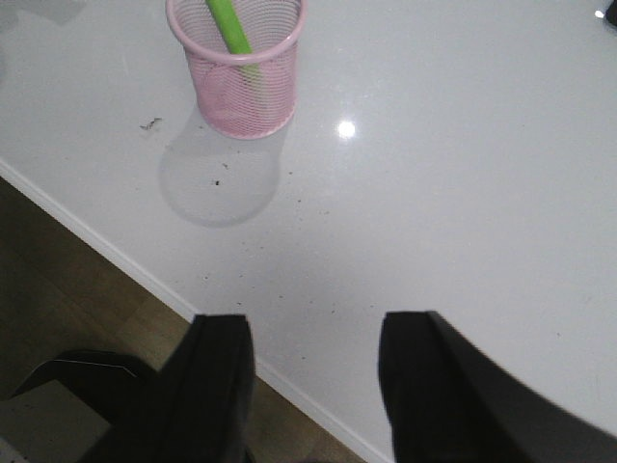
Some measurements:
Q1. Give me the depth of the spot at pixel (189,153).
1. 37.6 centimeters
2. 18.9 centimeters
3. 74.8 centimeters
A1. 1. 37.6 centimeters

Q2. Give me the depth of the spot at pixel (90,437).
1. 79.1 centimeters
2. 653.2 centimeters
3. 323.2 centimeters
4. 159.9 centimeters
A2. 1. 79.1 centimeters

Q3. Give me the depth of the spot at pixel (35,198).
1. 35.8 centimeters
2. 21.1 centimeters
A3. 1. 35.8 centimeters

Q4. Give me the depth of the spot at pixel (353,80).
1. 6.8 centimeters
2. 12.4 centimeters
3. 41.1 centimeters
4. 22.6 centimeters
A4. 3. 41.1 centimeters

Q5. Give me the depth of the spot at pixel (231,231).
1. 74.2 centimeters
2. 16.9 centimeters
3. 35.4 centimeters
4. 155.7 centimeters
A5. 3. 35.4 centimeters

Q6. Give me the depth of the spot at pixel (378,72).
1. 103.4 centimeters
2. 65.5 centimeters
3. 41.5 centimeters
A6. 3. 41.5 centimeters

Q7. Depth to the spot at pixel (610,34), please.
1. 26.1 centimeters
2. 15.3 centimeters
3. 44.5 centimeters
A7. 3. 44.5 centimeters

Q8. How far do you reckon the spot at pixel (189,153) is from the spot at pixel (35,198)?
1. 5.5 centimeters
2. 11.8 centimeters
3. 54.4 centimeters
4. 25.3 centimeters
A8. 2. 11.8 centimeters

